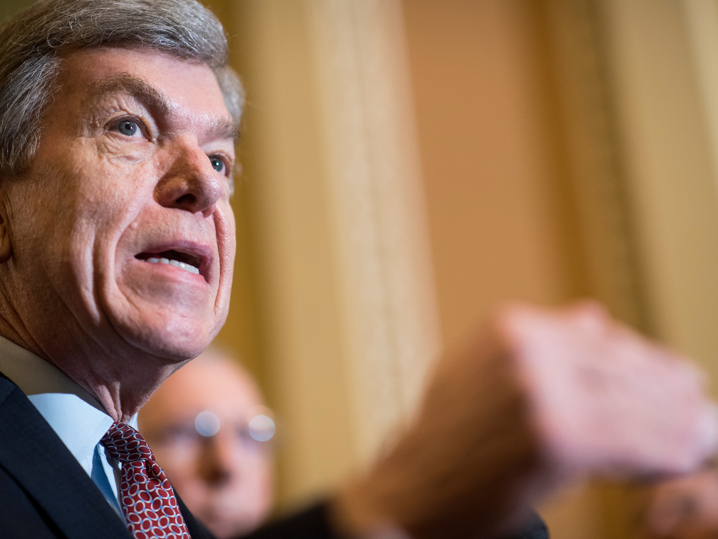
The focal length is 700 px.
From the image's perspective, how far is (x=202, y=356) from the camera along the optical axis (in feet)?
8.98

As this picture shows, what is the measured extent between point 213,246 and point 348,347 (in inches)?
106

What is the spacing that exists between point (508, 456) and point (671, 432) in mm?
174

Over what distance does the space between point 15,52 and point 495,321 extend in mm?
1035

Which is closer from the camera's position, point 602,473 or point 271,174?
point 602,473

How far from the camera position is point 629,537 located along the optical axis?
337 centimetres

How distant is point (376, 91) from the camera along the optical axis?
416cm

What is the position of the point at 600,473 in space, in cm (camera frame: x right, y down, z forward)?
(23, 20, 67)

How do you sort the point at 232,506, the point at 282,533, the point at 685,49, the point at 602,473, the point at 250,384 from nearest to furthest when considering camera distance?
the point at 602,473 → the point at 282,533 → the point at 232,506 → the point at 250,384 → the point at 685,49

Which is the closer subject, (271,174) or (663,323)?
(663,323)

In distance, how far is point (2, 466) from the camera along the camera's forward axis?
0.99 meters

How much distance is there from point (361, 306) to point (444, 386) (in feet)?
10.5

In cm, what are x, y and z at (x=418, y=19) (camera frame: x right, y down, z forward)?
(35, -148, 417)

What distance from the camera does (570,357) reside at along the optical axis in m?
0.70

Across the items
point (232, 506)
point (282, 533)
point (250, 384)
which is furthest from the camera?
point (250, 384)

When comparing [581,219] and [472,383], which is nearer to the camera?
[472,383]

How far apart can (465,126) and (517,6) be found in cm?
79

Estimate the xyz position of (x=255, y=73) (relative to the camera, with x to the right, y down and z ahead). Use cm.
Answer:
(-59, -113, 407)

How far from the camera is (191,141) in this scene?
1260 millimetres

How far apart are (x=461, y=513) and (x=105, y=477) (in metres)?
0.69

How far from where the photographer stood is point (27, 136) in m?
1.22

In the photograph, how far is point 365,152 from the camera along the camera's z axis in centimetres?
414

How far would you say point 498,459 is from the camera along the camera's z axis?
70 centimetres
